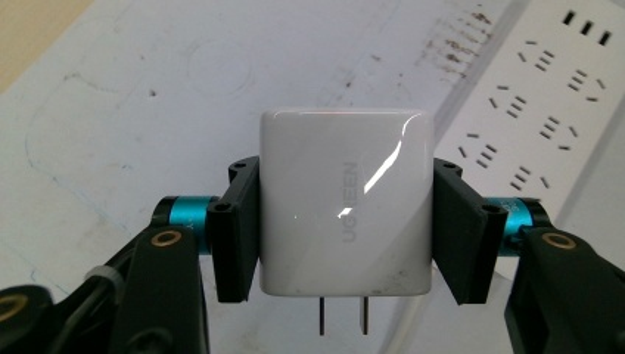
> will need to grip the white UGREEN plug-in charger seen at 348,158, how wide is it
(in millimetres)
50
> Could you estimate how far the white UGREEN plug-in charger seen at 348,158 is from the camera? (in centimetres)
9.3
